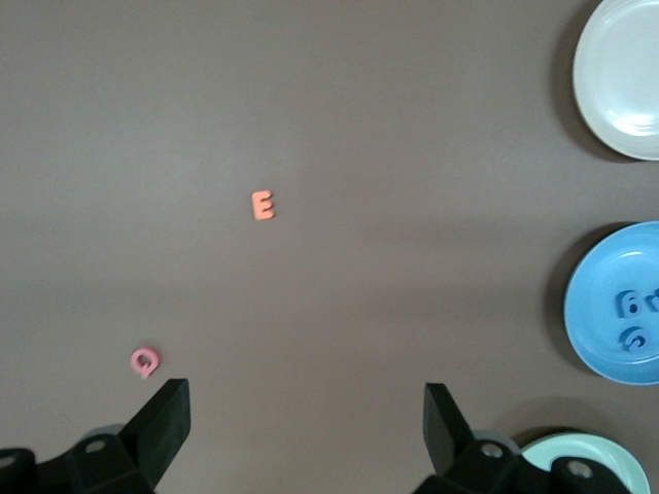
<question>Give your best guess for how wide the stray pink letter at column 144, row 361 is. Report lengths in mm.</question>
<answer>37 mm</answer>
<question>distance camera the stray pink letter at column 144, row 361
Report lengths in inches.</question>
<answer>Approximately 19.6 in.</answer>
